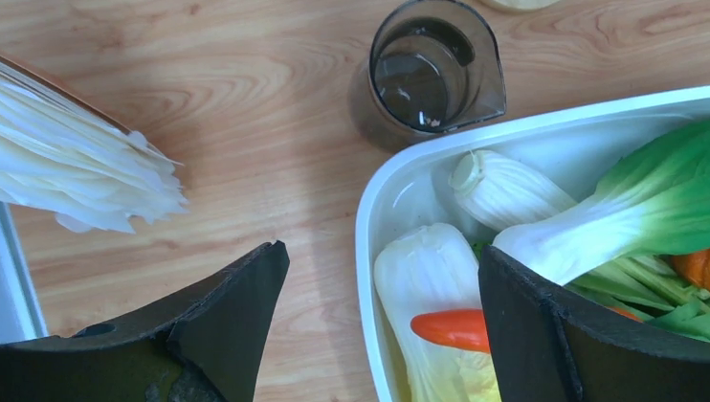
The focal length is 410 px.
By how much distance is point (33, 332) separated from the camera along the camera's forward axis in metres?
0.340

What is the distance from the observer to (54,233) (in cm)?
34.6

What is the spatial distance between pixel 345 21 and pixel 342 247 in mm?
187

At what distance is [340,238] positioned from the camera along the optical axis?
1.166 feet

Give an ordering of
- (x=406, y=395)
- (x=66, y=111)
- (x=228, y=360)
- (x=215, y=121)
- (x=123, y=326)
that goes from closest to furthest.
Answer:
(x=123, y=326)
(x=228, y=360)
(x=66, y=111)
(x=406, y=395)
(x=215, y=121)

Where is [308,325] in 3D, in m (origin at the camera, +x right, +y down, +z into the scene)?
(-0.040, 0.108, 0.361)

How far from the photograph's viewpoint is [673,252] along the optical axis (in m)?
0.284

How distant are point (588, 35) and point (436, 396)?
1.065ft

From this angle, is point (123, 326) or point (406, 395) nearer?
point (123, 326)

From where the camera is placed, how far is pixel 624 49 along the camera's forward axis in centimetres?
34.9

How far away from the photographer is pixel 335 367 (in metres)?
0.365

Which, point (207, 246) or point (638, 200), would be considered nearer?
point (638, 200)

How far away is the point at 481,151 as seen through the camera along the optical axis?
0.310m

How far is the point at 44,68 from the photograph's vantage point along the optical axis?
13.19 inches

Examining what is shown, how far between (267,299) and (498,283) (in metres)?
0.072

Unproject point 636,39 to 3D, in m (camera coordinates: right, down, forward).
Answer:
(0.250, -0.143, 0.349)

